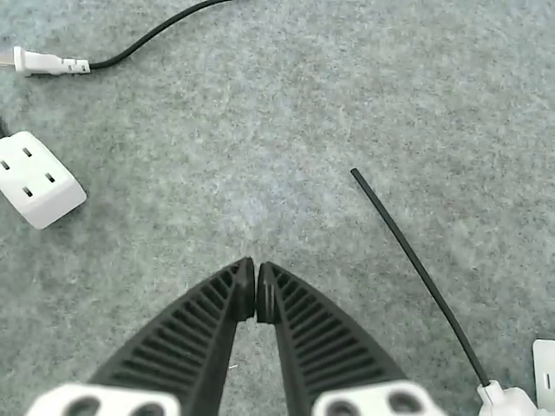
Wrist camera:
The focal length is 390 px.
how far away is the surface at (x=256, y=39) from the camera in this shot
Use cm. 26.9 centimetres.
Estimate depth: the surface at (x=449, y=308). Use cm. 21.2 centimetres.
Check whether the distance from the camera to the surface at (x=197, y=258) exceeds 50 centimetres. No.
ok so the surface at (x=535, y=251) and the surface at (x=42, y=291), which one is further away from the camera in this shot The surface at (x=535, y=251).
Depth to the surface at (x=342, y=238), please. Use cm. 22.3 centimetres.
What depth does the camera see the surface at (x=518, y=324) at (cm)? 21.4 centimetres.
